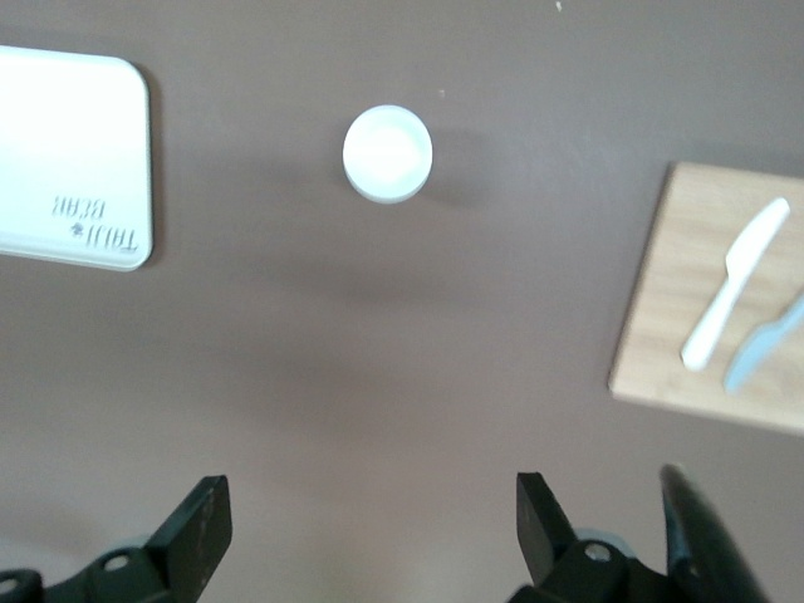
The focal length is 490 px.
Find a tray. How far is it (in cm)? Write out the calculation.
Location: (68, 157)
Edge pixels: (76, 54), (76, 264)
Apparent size = 264 - 54 = 210 px
Actual size ~ 22.5 cm
Distance from the camera = focal length * actual size / apparent size = 490 * 22.5 / 210 = 52.5 cm
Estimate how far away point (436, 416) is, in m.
0.554
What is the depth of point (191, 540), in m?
0.122
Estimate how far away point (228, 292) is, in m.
0.549
